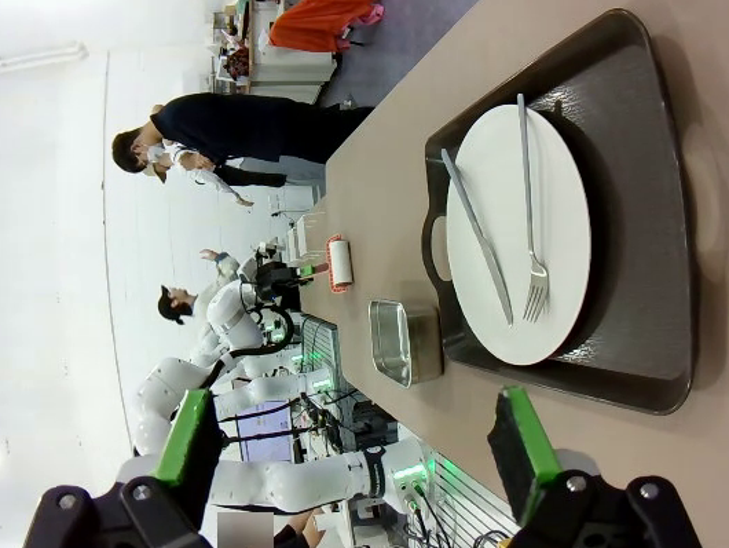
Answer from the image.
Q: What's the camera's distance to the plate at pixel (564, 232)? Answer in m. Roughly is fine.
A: 0.41 m.
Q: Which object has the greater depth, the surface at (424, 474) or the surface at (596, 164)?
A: The surface at (424, 474).
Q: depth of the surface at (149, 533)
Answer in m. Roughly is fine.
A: 0.08 m.
